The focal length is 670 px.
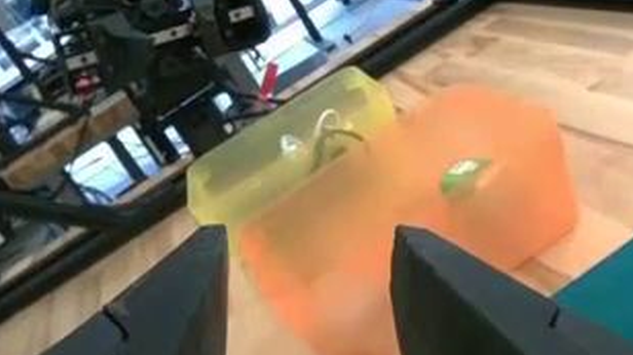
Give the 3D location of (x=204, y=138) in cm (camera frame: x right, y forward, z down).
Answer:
(-12.6, 73.7, -4.4)

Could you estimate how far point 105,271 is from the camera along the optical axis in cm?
71.4

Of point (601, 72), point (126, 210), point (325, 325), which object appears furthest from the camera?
point (126, 210)

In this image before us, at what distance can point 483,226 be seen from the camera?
1.171 ft

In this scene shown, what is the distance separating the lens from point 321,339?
0.36 metres

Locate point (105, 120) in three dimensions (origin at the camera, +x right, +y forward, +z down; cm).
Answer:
(-55.7, 171.8, -15.2)

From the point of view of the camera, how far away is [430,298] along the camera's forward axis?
9.2 cm

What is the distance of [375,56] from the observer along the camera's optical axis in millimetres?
817

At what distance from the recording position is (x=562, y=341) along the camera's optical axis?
0.07m

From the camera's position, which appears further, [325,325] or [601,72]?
[601,72]

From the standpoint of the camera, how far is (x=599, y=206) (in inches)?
15.37

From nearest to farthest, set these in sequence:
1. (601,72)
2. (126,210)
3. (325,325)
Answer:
(325,325)
(601,72)
(126,210)

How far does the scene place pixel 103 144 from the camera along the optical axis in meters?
1.85

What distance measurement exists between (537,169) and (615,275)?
0.341ft

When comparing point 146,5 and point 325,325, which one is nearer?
point 325,325

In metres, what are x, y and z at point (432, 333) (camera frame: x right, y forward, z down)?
(0.015, 0.091, 0.021)

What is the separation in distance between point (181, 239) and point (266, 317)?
0.24 m

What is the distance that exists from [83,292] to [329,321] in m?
0.43

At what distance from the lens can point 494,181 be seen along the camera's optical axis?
345mm

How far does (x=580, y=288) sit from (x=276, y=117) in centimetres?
42.0

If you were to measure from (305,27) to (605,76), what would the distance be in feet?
10.78

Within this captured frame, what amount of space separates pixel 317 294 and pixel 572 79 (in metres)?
0.30
